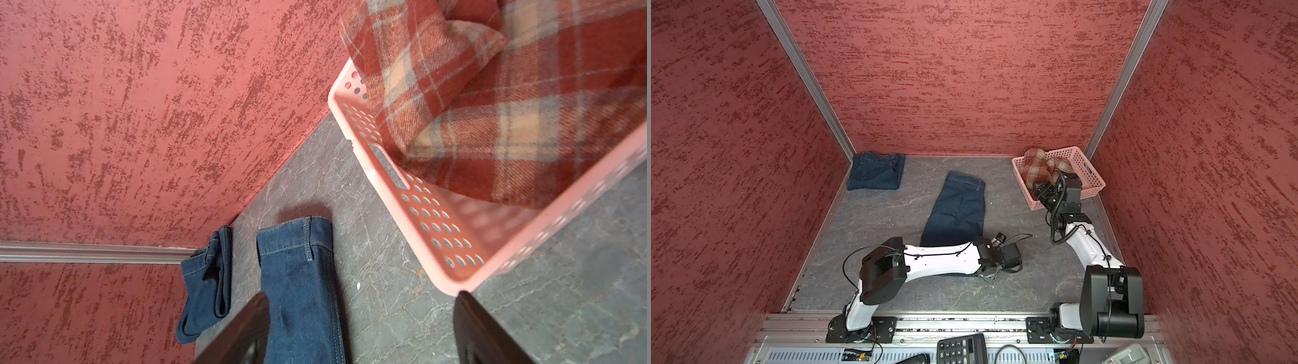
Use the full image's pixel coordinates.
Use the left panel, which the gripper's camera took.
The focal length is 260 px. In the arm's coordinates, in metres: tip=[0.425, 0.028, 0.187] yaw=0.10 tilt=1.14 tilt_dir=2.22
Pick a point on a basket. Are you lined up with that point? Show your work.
Basket: at (438, 239)
Going straight down, the gripper lands at: (520, 292)
Offset right in the picture: about -0.027 m
Offset up in the picture: about 0.035 m
Picture right, in the arm's axes = (cos(yaw), sin(yaw)) = (cos(0.10), sin(0.10)) = (0.995, 0.100)
Picture up, in the arm's axes = (-sin(yaw), cos(yaw)) = (-0.100, 0.995)
Move = offset right * picture right + offset up * picture up = -0.027 * (0.995, 0.100) + 0.035 * (-0.100, 0.995) = (-0.030, 0.032) m
Goal = tip + move = (0.425, 0.028) + (-0.030, 0.032) = (0.395, 0.060) m
Length of the move = sqrt((-0.030)^2 + 0.032^2) = 0.044 m
Lined up (within 0.02 m)? 0.044 >= 0.02, so no
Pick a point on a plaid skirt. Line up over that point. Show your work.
Plaid skirt: at (529, 98)
Going straight down, the gripper lands at: (520, 292)
Offset right in the picture: about 0.050 m
Offset up in the picture: about 0.125 m
Picture right, in the arm's axes = (cos(yaw), sin(yaw)) = (cos(0.10), sin(0.10)) = (0.995, 0.100)
Picture up, in the arm's axes = (-sin(yaw), cos(yaw)) = (-0.100, 0.995)
Move = offset right * picture right + offset up * picture up = 0.050 * (0.995, 0.100) + 0.125 * (-0.100, 0.995) = (0.037, 0.129) m
Goal = tip + move = (0.425, 0.028) + (0.037, 0.129) = (0.462, 0.157) m
Length of the move = sqrt(0.037^2 + 0.129^2) = 0.134 m
Lined up before moving (within 0.02 m)? 0.134 >= 0.02, so no
